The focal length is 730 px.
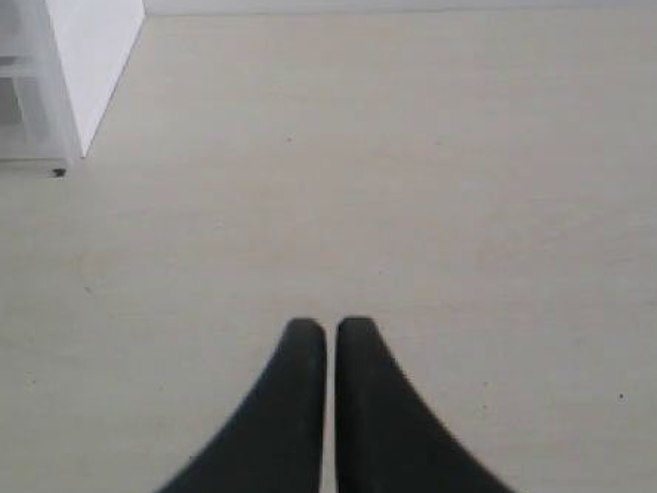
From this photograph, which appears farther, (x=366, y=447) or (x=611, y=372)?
(x=611, y=372)

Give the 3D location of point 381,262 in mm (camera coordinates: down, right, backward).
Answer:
(9, 29, -399)

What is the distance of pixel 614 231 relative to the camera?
41.7 cm

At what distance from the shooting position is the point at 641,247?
405 mm

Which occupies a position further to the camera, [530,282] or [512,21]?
[512,21]

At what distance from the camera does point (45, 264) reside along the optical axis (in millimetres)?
404

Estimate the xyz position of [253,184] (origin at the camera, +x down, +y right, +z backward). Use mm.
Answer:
(-39, -47, -457)

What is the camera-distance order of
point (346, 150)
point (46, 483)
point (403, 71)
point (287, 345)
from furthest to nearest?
point (403, 71) > point (346, 150) > point (46, 483) > point (287, 345)

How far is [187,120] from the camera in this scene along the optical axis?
518 mm

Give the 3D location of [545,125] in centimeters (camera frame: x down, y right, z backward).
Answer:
(-8.5, 15.3, -50.6)

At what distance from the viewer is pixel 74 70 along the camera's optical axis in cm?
45.9

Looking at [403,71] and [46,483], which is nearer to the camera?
[46,483]

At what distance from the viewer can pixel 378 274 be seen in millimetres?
392

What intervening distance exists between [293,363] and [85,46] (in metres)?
0.44

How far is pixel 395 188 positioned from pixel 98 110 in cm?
22.2

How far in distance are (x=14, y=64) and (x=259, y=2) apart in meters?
0.28

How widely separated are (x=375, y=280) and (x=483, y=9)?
37.6 cm

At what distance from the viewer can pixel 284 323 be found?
1.203 feet

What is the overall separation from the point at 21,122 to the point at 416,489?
44.4 cm

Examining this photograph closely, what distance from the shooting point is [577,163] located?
18.46 inches

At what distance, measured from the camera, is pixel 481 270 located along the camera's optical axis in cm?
39.4

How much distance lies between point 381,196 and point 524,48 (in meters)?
0.25

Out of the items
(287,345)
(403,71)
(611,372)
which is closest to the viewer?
(287,345)
